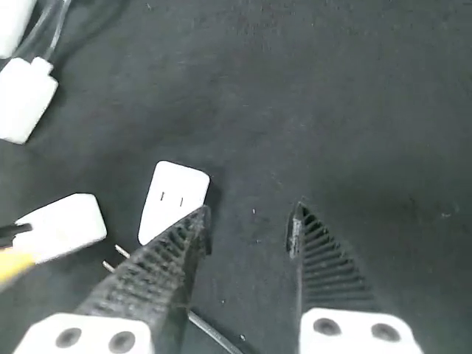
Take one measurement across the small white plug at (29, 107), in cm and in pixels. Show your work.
True size ≈ 4.8 cm
Edge pixels: (29, 63), (29, 136)
Size in pixels = 136 - 63 = 73 px
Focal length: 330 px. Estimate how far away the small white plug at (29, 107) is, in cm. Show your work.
Distance = focal length × true size / size in pixels = 330 × 4.8 / 73 = 21.7 cm
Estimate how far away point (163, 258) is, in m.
0.101
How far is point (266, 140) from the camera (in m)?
0.202
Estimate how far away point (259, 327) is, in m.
0.190
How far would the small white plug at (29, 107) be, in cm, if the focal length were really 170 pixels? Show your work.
Distance = focal length × true size / size in pixels = 170 × 4.8 / 73 = 11.2 cm
